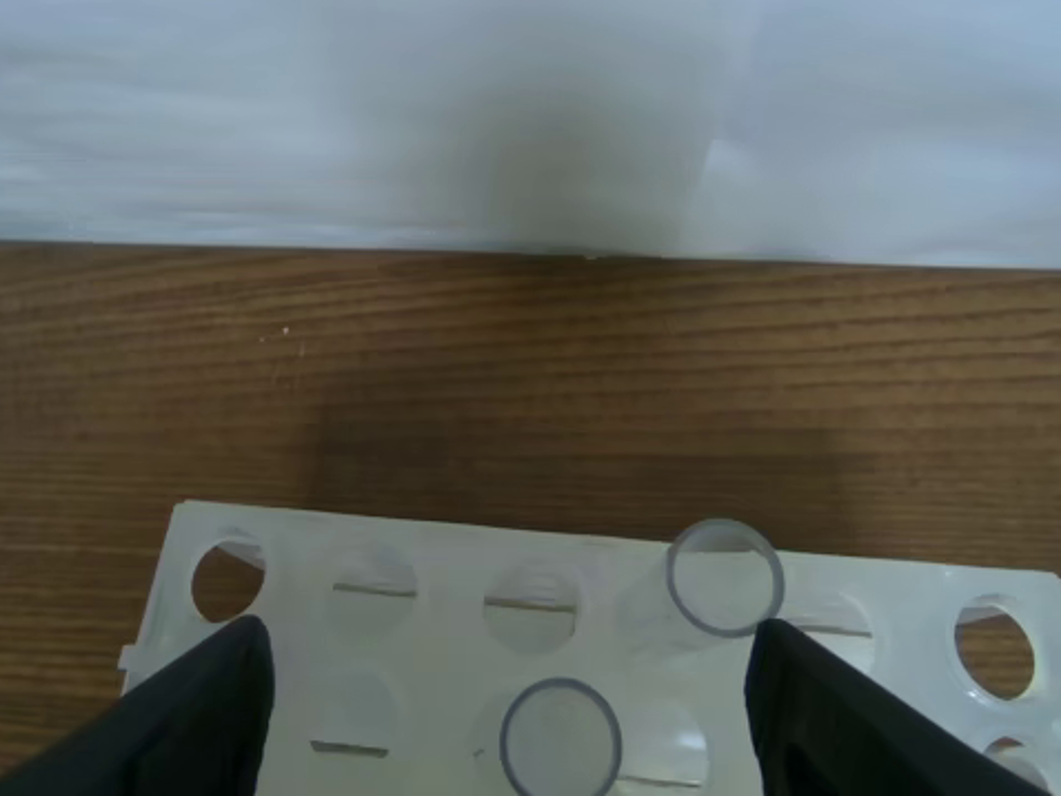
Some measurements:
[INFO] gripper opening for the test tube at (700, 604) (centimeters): 2.0
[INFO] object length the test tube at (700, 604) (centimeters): 3.1
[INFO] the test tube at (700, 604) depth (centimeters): 14.0
